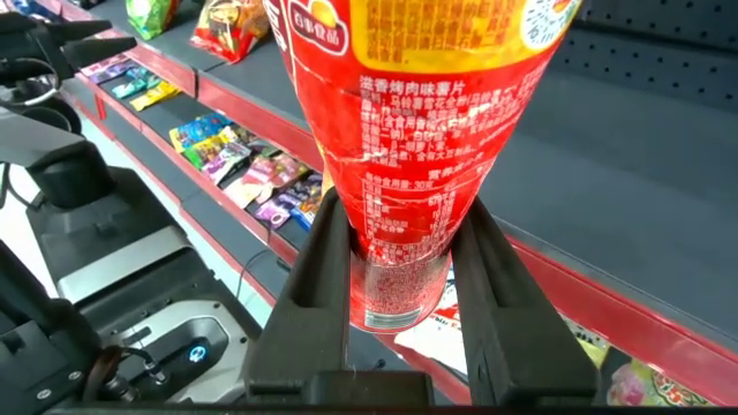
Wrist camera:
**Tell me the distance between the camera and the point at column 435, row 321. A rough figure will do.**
Approximately 0.66 m.

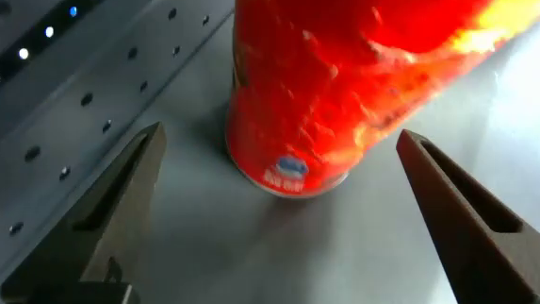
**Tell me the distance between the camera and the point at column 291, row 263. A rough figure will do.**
Approximately 0.14 m.

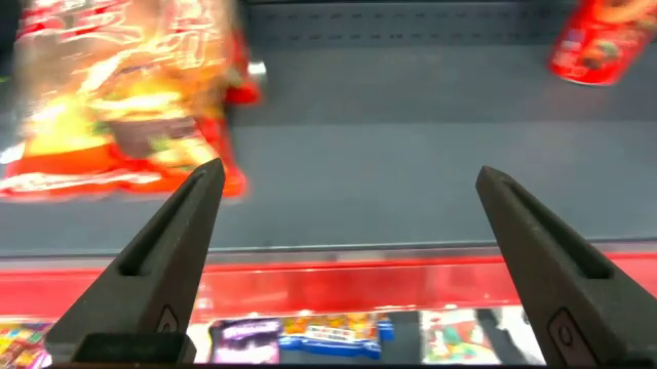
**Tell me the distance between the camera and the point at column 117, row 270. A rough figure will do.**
Approximately 0.08 m.

